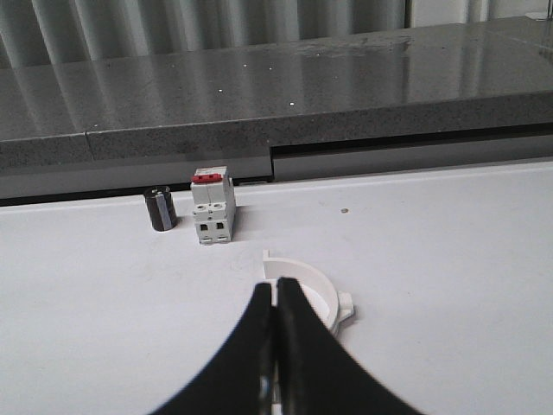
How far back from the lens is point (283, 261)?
39.1 cm
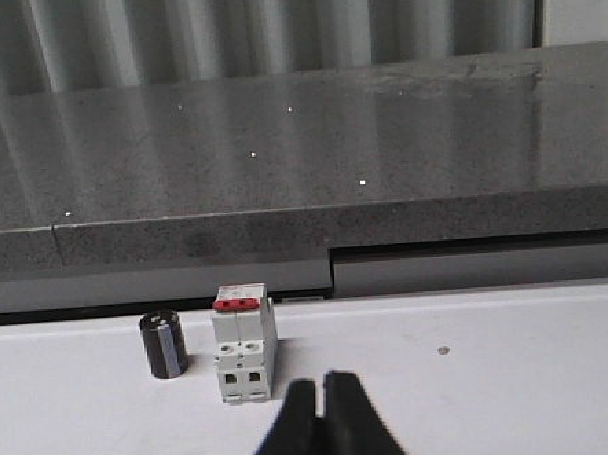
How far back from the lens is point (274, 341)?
52.5 cm
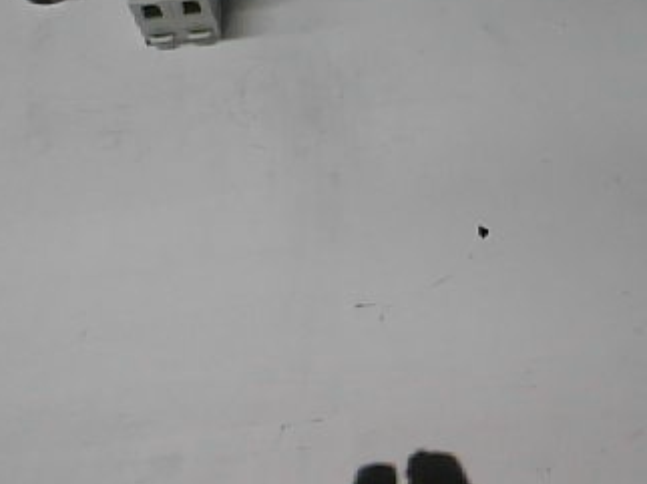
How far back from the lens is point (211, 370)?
37.6 cm
